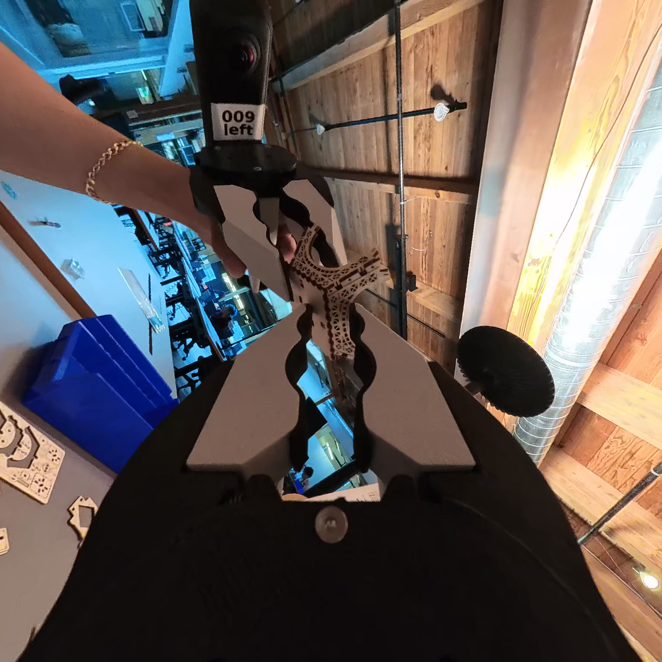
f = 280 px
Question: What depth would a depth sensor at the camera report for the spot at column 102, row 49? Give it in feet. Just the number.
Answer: 12.5

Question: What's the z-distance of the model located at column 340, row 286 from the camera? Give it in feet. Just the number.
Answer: 0.4

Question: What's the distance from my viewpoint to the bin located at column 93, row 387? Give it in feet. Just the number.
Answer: 1.4

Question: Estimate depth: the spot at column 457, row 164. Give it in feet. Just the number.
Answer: 8.4

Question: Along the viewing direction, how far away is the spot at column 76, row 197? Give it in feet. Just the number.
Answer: 3.3

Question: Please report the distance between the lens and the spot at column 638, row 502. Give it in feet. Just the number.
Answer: 8.0

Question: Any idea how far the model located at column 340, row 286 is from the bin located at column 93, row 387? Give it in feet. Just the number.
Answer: 1.6

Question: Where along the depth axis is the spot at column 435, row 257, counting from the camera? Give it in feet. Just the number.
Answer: 10.8

